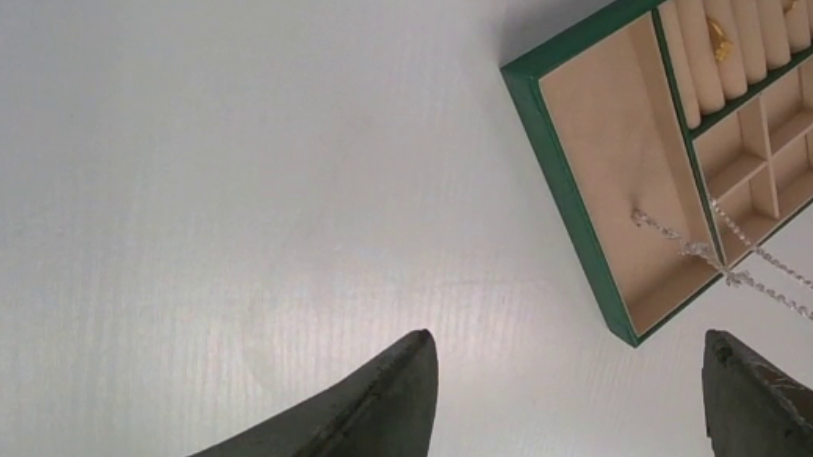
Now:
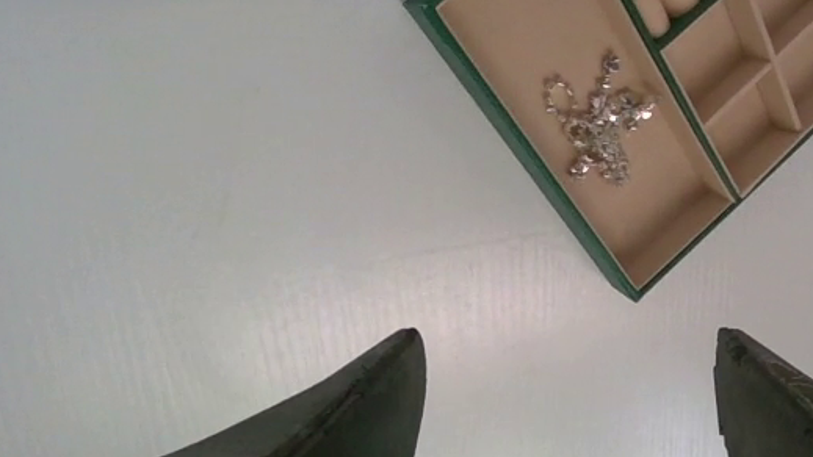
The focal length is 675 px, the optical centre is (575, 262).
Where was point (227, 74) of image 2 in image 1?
[350, 106]
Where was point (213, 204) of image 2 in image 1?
[310, 217]
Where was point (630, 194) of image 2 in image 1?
[640, 254]
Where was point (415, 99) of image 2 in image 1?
[493, 150]
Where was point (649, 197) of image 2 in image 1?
[654, 259]
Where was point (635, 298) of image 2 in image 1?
[634, 344]
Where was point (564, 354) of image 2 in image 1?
[561, 388]
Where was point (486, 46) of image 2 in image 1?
[558, 114]
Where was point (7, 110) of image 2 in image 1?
[161, 109]
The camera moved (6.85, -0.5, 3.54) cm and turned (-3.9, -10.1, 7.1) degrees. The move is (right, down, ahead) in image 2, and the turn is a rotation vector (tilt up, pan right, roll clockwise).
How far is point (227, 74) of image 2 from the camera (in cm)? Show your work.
Match in image 1: (350, 106)
Lens distortion: small
With the camera's turn undone = (350, 106) rotated by (3.9, 10.1, -7.1) degrees = (454, 86)
Shift in x = 454 - 227 = 227 px
Pixels from centre = 454 - 575 = -121 px
Depth = (focal length * move right - pixels from centre * move ahead) / shift = (675 * 6.85 - (-121) * 3.54) / 227 = (4623.75 - (-428.34)) / 227 = 5052.09 / 227 = 22.3 cm
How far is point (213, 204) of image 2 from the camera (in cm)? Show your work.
Match in image 1: (310, 217)
Lens distortion: small
With the camera's turn undone = (310, 217) rotated by (3.9, 10.1, -7.1) degrees = (432, 199)
Shift in x = 432 - 213 = 219 px
Pixels from centre = 432 - 575 = -143 px
Depth = (focal length * move right - pixels from centre * move ahead) / shift = (675 * 6.85 - (-143) * 3.54) / 219 = (4623.75 - (-506.22)) / 219 = 5129.97 / 219 = 23.4 cm
